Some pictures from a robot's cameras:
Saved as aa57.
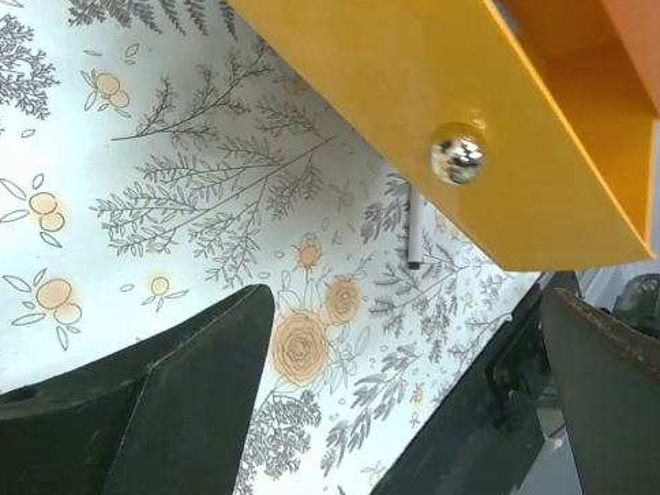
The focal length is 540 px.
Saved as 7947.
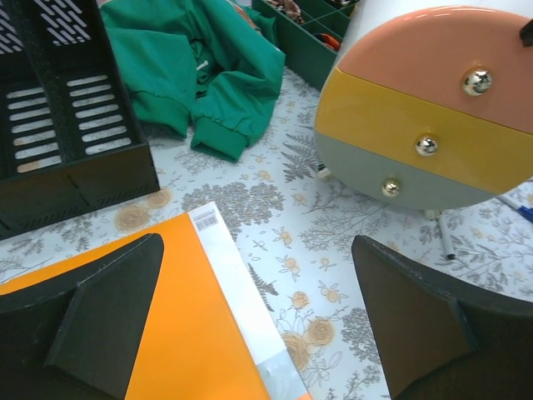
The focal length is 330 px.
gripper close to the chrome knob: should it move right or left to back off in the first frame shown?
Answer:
left
